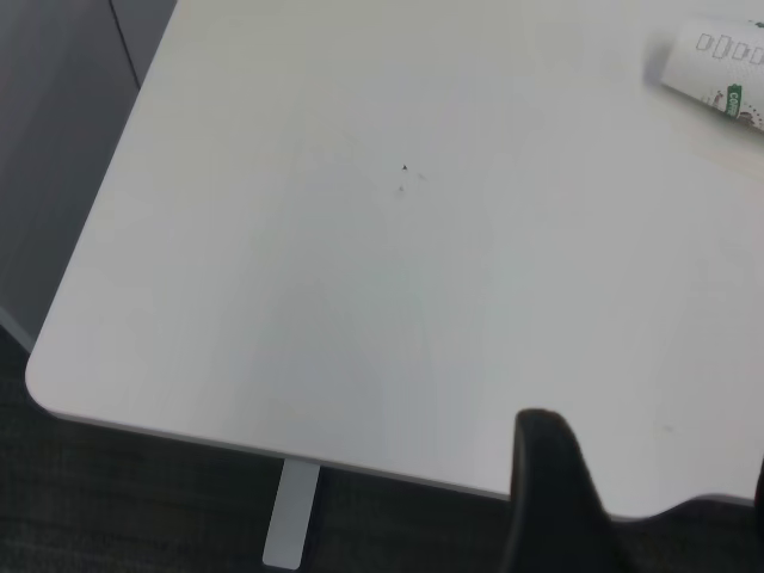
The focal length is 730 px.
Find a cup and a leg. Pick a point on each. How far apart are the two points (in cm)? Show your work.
Cup: pixel (718, 81), depth ≈ 58.3 cm
Leg: pixel (290, 515), depth ≈ 111.4 cm
Difference across the image ≈ 64.8 cm
Depth difference = 111.4 - 58.3 = 53.1 cm
Straight-line distance = √(difference across the image² + depth difference²) = √(64.8² + 53.1²) = 83.8 cm
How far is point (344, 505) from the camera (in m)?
1.140
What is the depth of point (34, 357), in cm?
49.6
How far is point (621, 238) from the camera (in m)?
0.554
